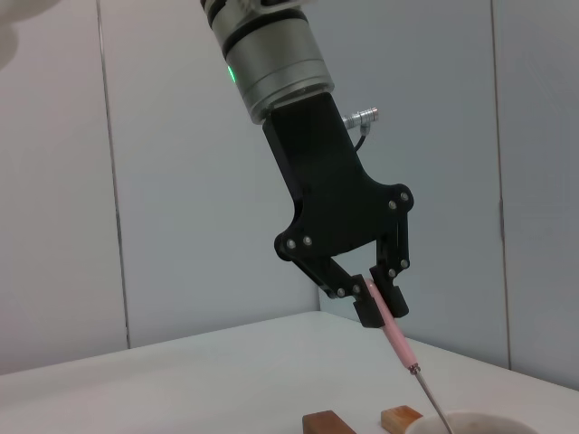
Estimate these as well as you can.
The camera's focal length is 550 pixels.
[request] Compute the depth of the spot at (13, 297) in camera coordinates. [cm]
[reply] 78.3cm
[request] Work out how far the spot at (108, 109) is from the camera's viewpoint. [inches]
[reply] 32.7in
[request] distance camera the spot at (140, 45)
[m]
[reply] 0.850m
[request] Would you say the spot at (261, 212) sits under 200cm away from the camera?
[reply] yes
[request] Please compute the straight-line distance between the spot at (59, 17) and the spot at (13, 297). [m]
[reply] 0.406m
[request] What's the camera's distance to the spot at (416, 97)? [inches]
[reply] 28.7in
